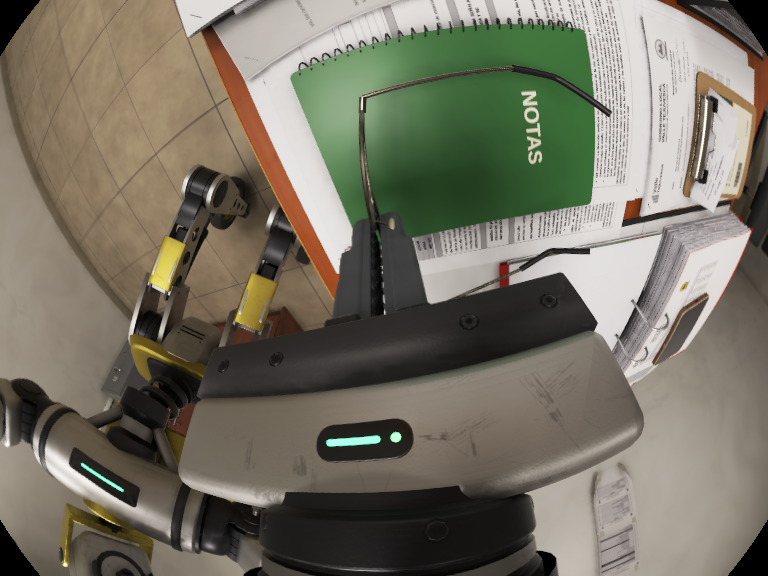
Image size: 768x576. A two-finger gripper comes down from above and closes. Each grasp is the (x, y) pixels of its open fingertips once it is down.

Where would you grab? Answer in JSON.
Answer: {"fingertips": [[472, 49], [476, 93]]}

